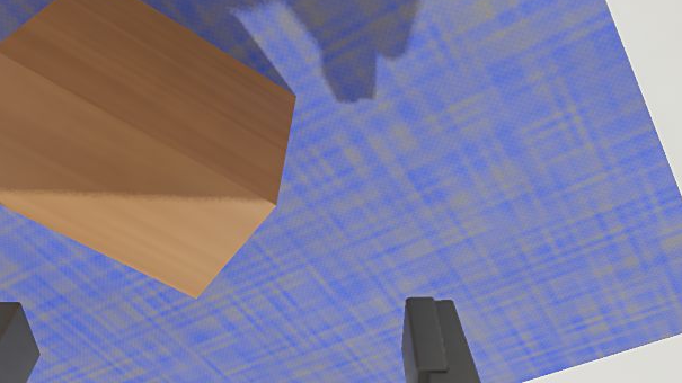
<question>Need depth of the block from the camera. Answer in cm. Digits only.</question>
<answer>13.4</answer>
<question>Say the move that gets the fingers lined up with the block. Answer in cm. Digits only. Count left and down as positive.</question>
<answer>1.9, -4.4</answer>
<question>Side offset from my fingertips to the point at (x=646, y=248) in cm? Digits only. Use signs: + is left.</question>
<answer>-14.5</answer>
<question>Move the jaws to point at the point at (x=167, y=11): how far each way in cm? Digits only. Count left and down as positive.</question>
<answer>2.1, -5.4</answer>
<question>how far do I still have to push forward to be even with the point at (x=646, y=248)
Answer in cm. Digits only.</question>
<answer>6.5</answer>
<question>How far ahead of the fingertips, along the gripper's axis, is the point at (x=167, y=11) in cm? Digits only.</question>
<answer>7.1</answer>
